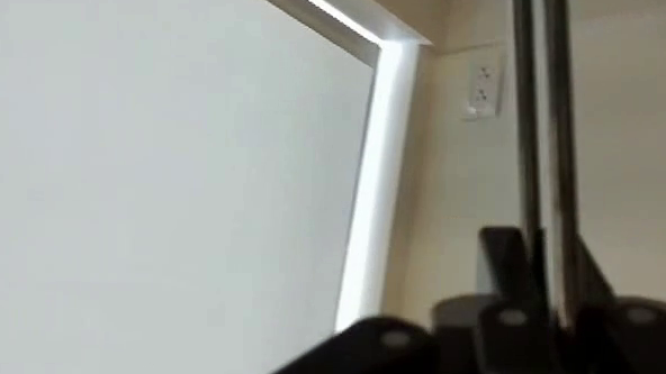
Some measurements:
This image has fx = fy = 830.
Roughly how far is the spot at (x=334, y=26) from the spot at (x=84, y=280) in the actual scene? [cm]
55.8 cm
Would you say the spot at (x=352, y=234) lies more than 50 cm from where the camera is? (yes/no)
yes
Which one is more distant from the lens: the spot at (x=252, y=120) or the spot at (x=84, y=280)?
the spot at (x=252, y=120)
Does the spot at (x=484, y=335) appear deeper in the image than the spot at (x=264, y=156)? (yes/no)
no
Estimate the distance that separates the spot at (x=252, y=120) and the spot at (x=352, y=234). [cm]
26.0 cm
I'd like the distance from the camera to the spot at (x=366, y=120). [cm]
134.8 cm
